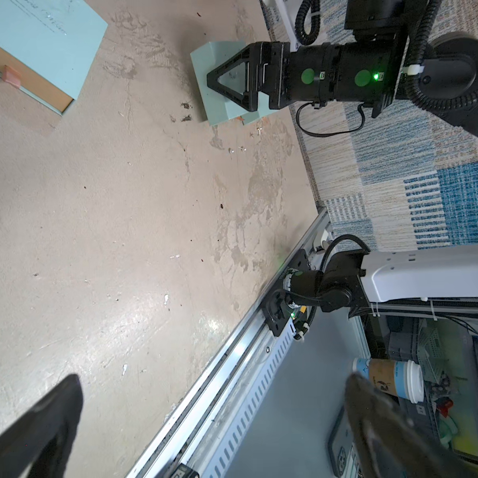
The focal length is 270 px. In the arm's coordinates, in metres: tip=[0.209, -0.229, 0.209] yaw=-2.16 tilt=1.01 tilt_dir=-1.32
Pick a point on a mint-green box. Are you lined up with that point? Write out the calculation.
Mint-green box: pixel (224, 112)
Going straight down, the gripper lands at: (51, 333)
Gap right in the picture ~ 0.171 m
Gap up in the picture ~ 0.257 m
Picture right, in the arm's axes = (cos(yaw), sin(yaw)) = (cos(-2.16), sin(-2.16)) = (-0.556, -0.831)
Picture up, in the arm's axes = (-sin(yaw), cos(yaw)) = (0.831, -0.556)
Move = gap right * picture right + gap up * picture up = 0.171 * (-0.556, -0.831) + 0.257 * (0.831, -0.556) = (0.118, -0.285) m
New position = tip + move = (0.209, -0.229) + (0.118, -0.285) = (0.327, -0.514) m
Distance to move = sqrt(0.118**2 + (-0.285)**2) = 0.308 m
Lined up (within 0.02 m)? 0.308 >= 0.02, so no
